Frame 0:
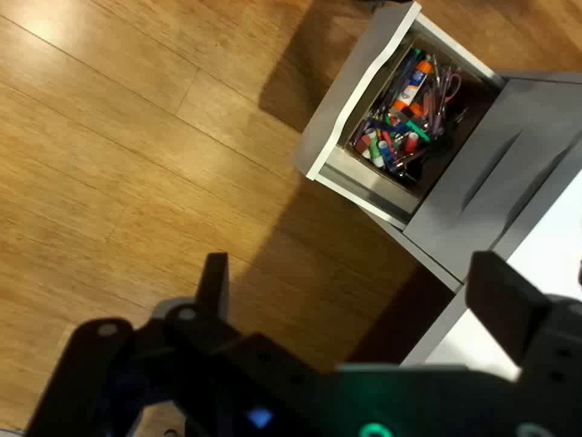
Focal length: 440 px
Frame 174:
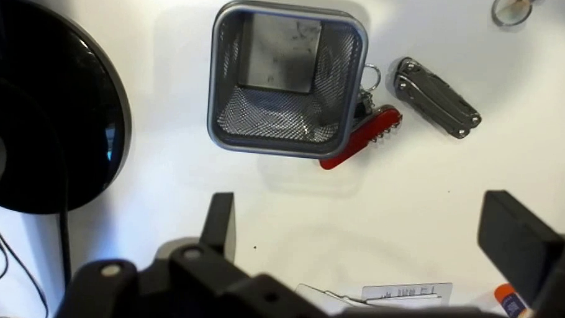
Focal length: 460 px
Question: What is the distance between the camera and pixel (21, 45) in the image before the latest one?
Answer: Approximately 1.017 m

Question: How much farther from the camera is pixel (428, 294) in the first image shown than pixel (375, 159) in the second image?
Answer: 1.057 m

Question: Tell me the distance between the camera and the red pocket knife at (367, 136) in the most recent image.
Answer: Approximately 0.435 m

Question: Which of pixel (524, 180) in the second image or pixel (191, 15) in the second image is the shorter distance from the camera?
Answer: Pixel (191, 15) in the second image

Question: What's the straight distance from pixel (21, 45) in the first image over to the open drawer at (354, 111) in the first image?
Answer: Approximately 0.803 m

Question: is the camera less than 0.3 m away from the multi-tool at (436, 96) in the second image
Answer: Nope

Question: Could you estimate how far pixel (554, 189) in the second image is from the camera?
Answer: Approximately 0.495 m

